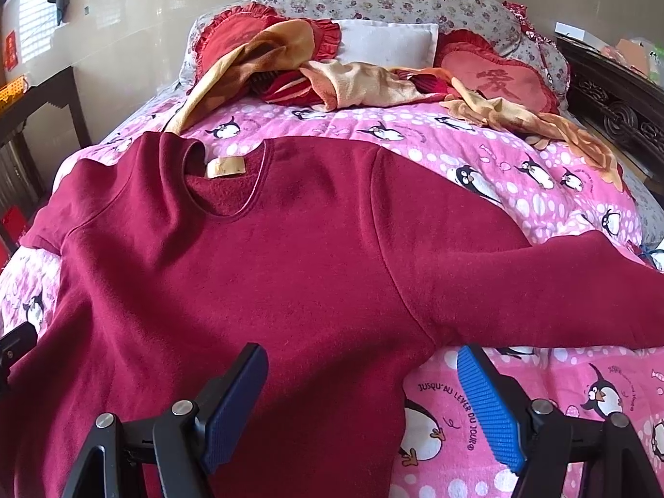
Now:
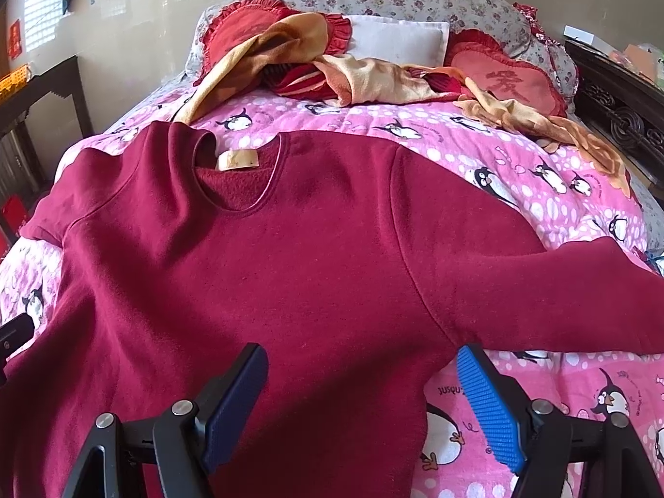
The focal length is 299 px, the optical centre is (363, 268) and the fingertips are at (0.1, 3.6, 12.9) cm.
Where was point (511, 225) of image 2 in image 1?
[494, 222]
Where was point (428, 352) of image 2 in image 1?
[407, 348]
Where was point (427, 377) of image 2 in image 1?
[405, 373]
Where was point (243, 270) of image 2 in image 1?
[231, 272]
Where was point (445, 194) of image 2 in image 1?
[426, 193]
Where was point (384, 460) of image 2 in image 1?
[362, 455]
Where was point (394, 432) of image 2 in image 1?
[372, 428]
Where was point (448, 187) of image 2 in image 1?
[429, 186]
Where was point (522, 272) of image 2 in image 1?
[506, 268]
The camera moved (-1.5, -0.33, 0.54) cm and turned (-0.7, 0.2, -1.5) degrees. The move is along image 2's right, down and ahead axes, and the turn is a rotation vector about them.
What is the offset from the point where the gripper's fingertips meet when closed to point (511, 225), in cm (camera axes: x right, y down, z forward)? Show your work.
In image 1: (494, 222)
Lens distortion: too large to triangulate
Estimated depth ~ 23.8 cm
Right of the camera ~ 13.0 cm
Down from the camera ~ -3.7 cm
Offset = (right, down, depth) - fingertips = (13.0, -3.7, 23.8) - (0.1, 3.6, 12.9) = (12.9, -7.3, 10.9) cm
Between the fingers? no
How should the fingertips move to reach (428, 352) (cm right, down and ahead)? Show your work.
In image 1: (407, 348)
Lens distortion: too large to triangulate
Estimated depth ~ 18.0 cm
Right of the camera ~ 4.1 cm
Down from the camera ~ 5.3 cm
Offset = (right, down, depth) - fingertips = (4.1, 5.3, 18.0) - (0.1, 3.6, 12.9) = (4.0, 1.7, 5.1) cm
Between the fingers? no
